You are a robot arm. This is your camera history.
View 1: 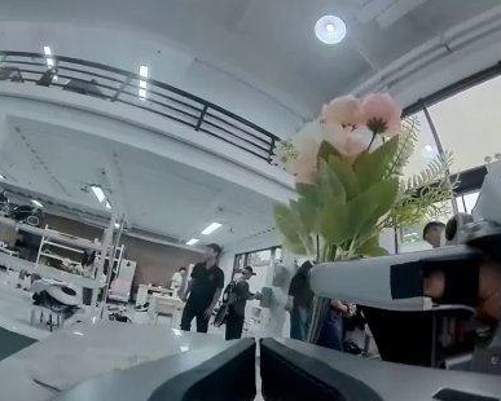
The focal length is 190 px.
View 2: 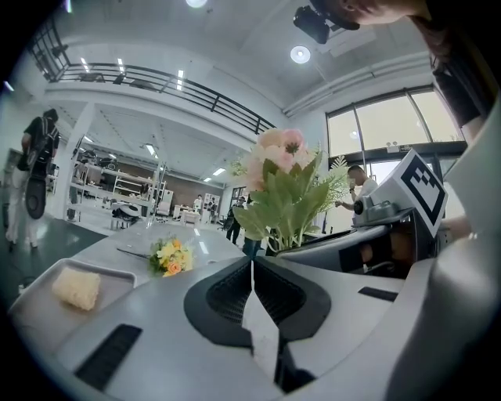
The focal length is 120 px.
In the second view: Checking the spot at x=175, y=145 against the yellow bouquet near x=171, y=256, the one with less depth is the yellow bouquet near x=171, y=256.
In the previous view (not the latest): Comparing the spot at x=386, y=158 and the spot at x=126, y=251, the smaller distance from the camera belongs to the spot at x=386, y=158.
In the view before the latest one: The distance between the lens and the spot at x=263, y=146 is 3.37 meters.
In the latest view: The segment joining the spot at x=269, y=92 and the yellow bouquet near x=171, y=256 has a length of 4.59 meters.
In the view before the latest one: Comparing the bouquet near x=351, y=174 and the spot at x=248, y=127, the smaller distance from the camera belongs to the bouquet near x=351, y=174.
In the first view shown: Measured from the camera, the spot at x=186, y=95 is 2.91 meters away.
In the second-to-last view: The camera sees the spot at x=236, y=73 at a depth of 3.68 meters.
